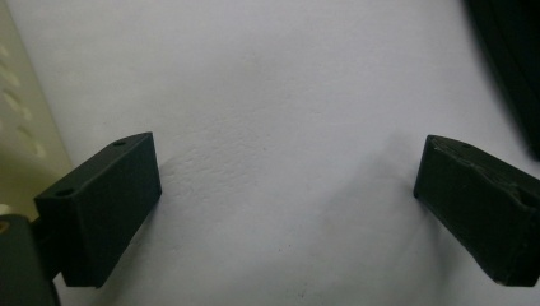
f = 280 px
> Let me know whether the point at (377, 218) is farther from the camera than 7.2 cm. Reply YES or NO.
YES
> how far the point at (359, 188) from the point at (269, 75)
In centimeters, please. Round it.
Roughly 6 cm in a straight line.
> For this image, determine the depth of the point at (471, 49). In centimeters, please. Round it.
Somewhere near 13 cm.
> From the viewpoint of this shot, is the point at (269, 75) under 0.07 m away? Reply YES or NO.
NO
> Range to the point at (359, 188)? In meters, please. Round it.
Maybe 0.10 m.
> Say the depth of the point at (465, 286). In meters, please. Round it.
It's 0.09 m away.
